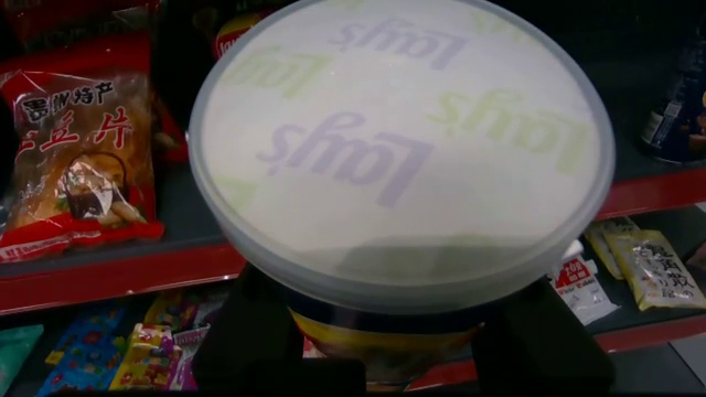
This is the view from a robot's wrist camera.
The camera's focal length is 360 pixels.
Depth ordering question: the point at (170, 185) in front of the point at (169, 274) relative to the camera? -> No
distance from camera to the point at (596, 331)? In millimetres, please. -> 678 mm
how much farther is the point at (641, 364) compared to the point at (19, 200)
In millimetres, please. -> 588 mm
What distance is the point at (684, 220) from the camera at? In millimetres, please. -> 815 mm
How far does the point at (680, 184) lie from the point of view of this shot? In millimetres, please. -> 366 mm
